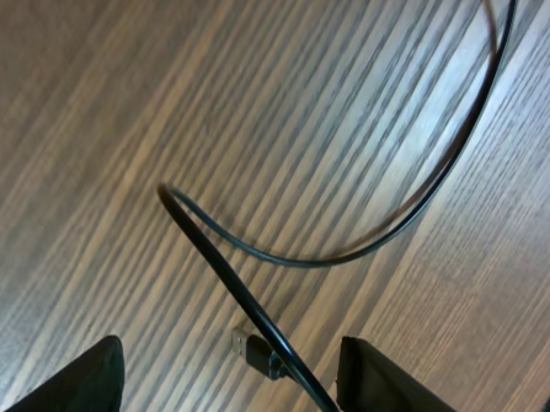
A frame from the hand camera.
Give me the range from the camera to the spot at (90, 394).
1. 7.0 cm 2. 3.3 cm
1
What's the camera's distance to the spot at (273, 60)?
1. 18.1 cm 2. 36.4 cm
1
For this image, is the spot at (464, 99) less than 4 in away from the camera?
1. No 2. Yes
1
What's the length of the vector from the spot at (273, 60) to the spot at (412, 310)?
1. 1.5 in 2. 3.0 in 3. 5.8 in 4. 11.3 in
3
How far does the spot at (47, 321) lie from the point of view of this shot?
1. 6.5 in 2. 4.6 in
1
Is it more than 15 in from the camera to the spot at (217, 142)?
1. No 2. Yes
1
